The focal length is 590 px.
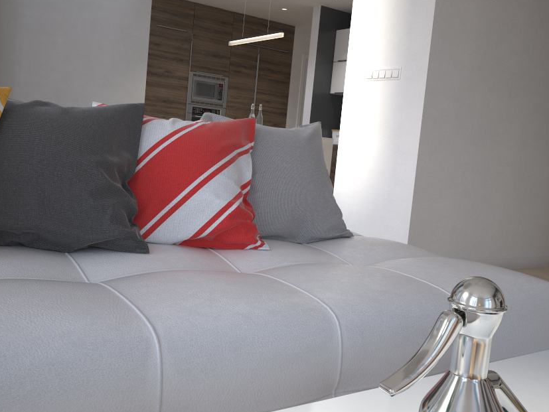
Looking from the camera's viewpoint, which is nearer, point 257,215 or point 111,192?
point 111,192

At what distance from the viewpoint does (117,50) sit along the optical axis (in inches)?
286

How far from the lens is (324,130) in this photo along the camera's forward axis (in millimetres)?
7555

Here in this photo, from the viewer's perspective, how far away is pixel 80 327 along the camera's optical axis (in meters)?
1.00

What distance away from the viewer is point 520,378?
87 cm

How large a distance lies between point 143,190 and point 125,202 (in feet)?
0.38

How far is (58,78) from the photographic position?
6922 millimetres

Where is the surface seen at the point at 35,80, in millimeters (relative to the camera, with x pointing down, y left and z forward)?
(-1445, 2752, 6783)

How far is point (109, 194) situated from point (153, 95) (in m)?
6.33

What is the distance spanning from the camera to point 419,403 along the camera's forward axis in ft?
2.45

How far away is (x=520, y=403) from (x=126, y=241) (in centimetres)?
137

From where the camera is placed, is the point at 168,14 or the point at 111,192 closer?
the point at 111,192

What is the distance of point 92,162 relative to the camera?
1532 millimetres

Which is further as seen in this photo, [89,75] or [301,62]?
[301,62]

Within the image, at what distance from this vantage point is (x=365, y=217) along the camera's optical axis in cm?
396

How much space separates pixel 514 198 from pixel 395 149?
110 centimetres

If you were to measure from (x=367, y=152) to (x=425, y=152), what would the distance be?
0.45 meters

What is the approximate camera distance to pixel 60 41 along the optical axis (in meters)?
6.87

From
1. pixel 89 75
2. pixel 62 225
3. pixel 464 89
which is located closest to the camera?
pixel 62 225

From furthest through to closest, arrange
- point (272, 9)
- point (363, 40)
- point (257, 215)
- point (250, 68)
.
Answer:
point (250, 68), point (272, 9), point (363, 40), point (257, 215)

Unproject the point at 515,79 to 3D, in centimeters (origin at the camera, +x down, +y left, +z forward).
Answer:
(-87, -166, 403)

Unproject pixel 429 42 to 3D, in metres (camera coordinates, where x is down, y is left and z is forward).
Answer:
(-0.99, -0.93, 3.53)

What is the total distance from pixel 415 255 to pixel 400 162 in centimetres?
179
